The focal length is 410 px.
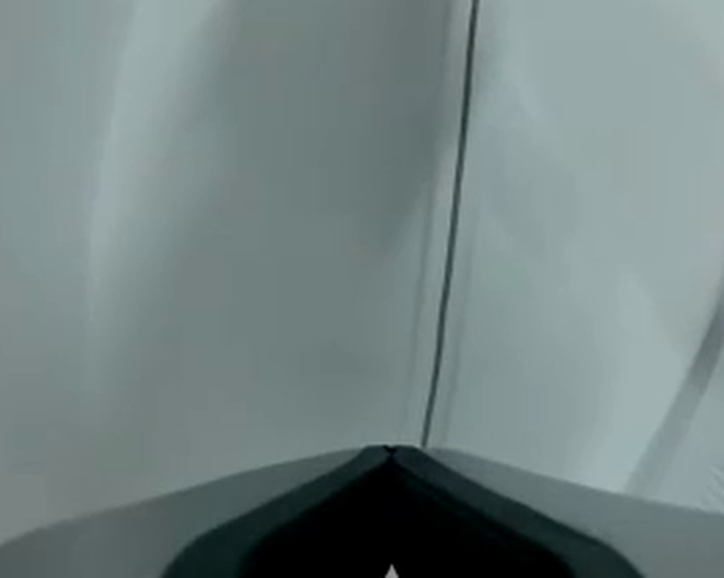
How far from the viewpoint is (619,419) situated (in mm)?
374

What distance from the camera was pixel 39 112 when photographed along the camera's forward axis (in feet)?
0.877

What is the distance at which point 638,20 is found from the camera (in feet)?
0.890

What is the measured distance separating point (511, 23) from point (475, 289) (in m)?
0.219

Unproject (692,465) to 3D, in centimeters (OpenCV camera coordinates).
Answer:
(37.1, 21.0, 36.9)

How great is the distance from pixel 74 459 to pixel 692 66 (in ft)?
2.274

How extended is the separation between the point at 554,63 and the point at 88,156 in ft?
1.262

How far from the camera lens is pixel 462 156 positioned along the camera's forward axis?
29.9cm

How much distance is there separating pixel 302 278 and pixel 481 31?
0.241 metres

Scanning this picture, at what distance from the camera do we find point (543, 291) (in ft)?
1.090

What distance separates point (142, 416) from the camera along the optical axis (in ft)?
1.163

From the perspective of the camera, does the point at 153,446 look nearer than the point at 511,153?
No

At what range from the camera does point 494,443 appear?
1.227 feet

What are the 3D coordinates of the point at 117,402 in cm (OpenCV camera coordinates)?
(-22.6, 10.8, 35.0)

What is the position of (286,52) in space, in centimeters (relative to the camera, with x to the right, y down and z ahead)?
(-5.9, -17.4, 27.3)

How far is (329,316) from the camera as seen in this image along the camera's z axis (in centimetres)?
33.0

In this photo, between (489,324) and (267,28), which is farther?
(489,324)

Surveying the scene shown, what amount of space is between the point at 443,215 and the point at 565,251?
11.4cm

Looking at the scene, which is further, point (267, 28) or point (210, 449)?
point (210, 449)

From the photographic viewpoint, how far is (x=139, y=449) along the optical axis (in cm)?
36.5

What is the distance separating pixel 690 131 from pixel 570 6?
0.543 feet
